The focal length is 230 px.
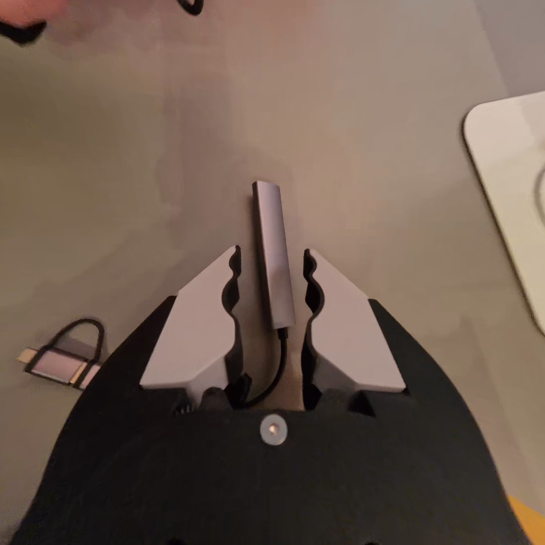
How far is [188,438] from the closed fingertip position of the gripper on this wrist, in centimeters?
11.7

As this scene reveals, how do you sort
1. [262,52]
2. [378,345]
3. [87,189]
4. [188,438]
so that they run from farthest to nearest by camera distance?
[262,52] > [87,189] > [378,345] > [188,438]

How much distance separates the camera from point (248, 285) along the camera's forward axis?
0.17 meters

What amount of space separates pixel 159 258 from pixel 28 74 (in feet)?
0.53

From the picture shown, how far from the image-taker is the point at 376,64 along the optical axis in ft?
0.67

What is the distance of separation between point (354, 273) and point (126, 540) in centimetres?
17.4

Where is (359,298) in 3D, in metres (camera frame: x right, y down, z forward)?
(0.036, 0.010, 0.093)

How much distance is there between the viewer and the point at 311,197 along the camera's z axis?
18.3 centimetres

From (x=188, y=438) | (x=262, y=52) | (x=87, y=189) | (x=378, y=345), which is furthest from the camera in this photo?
(x=262, y=52)

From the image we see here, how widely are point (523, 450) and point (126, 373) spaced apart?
0.950 feet

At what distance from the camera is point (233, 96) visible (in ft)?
0.60

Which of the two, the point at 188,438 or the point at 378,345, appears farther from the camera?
the point at 378,345

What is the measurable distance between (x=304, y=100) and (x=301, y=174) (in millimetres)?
65

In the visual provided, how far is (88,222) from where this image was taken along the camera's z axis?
0.519 ft

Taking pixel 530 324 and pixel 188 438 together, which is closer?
pixel 188 438

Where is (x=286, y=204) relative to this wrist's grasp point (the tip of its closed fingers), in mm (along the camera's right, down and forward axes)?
(11, -39, 27)

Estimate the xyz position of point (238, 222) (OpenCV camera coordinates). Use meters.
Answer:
(-0.025, -0.037, 0.173)

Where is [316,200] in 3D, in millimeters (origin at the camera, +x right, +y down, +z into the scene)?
(35, -58, 184)

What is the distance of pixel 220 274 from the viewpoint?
10.6 cm

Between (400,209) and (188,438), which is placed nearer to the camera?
(188,438)

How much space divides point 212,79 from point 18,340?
0.23 metres

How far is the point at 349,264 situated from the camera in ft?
0.59

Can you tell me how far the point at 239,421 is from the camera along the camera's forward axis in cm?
5.1

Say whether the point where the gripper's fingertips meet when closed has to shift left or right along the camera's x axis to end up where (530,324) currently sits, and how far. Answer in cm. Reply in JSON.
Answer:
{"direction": "right", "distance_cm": 22.0}

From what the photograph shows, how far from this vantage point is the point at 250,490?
4.1 centimetres

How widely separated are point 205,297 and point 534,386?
27.5cm

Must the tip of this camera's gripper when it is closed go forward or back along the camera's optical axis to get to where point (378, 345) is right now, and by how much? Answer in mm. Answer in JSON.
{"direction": "back", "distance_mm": 79}
